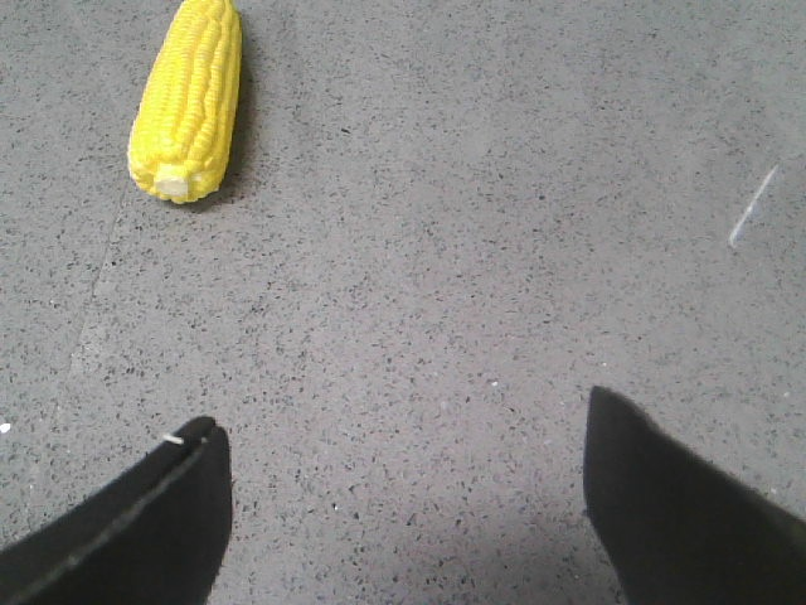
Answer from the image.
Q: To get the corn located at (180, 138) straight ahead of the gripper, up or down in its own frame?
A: up
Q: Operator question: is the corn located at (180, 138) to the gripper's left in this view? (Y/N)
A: Y
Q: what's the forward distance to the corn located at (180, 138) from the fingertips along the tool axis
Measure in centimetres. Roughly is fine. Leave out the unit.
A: 22
